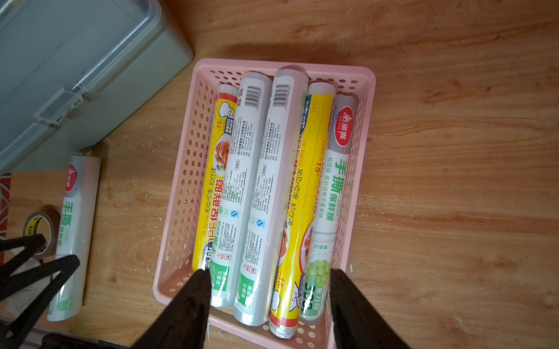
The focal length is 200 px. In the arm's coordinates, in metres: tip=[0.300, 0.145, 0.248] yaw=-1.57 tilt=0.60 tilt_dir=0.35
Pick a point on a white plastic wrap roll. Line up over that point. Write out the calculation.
White plastic wrap roll: pixel (274, 173)
Spot straight below the gripper: (303, 226)
Error right in the image ≈ -0.034 m
Error up in the image ≈ 0.062 m
Image right, in the arm's axes = (cos(yaw), sin(yaw)) = (cos(-1.57), sin(-1.57)) = (0.001, -1.000)
Image up, in the arm's axes = (-sin(yaw), cos(yaw)) = (1.000, 0.001)
Move = error right · image right + error up · image up = -0.034 · (0.001, -1.000) + 0.062 · (1.000, 0.001) = (0.062, 0.034) m
New position = tip + move = (0.300, 0.145) + (0.062, 0.034) = (0.362, 0.179) m
Distance to move = √(0.062² + 0.034²) = 0.071 m
Lined up before the move (within 0.02 m)? 0.071 ≥ 0.02, so no
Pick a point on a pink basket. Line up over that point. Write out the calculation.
Pink basket: pixel (354, 80)
Spot straight below the gripper: (303, 226)
Error right in the image ≈ 0.067 m
Error up in the image ≈ 0.176 m
Image right, in the arm's axes = (cos(yaw), sin(yaw)) = (cos(-1.57), sin(-1.57)) = (0.001, -1.000)
Image up, in the arm's axes = (-sin(yaw), cos(yaw)) = (1.000, 0.001)
Move = error right · image right + error up · image up = 0.067 · (0.001, -1.000) + 0.176 · (1.000, 0.001) = (0.176, -0.067) m
New position = tip + move = (0.300, 0.145) + (0.176, -0.067) = (0.476, 0.078) m
Distance to move = √(0.176² + (-0.067)²) = 0.188 m
Lined up before the move (within 0.02 m)? 0.188 ≥ 0.02, so no
